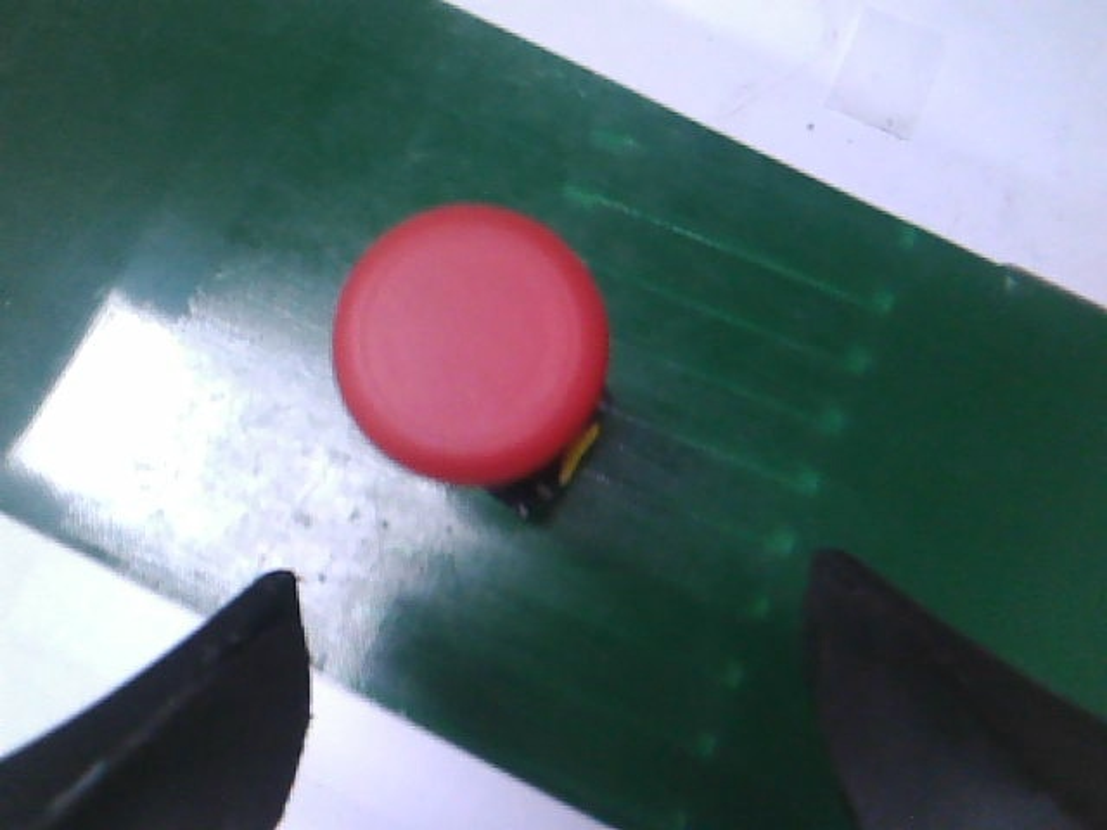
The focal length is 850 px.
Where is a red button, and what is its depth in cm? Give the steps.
Pixel: (471, 320)
Endpoints: (471, 204), (471, 483)
Span in the image = 483 - 204 = 279 px
Actual span ~ 3.8 cm
Distance from the camera = focal length * actual span / span in the image = 850 * 3.8 / 279 = 11.6 cm
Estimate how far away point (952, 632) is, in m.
0.089
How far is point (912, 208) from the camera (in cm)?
27.5
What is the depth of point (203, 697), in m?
0.084
